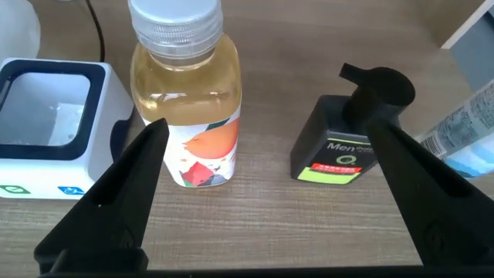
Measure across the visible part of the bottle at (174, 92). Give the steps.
Actual size ≈ 5.8 cm
Edges: (132, 94), (241, 91)
Size in pixels = √((241 - 132)² + (94 - 91)²) = 109 px
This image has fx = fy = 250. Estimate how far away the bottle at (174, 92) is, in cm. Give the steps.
Depth = focal length × actual size / size in pixels = 250 × 5.8 / 109 = 13.3 cm
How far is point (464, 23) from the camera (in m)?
0.355
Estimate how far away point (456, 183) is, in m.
0.078
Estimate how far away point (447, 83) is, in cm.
35.1
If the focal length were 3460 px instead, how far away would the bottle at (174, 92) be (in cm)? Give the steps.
Depth = focal length × actual size / size in pixels = 3460 × 5.8 / 109 = 184.1 cm
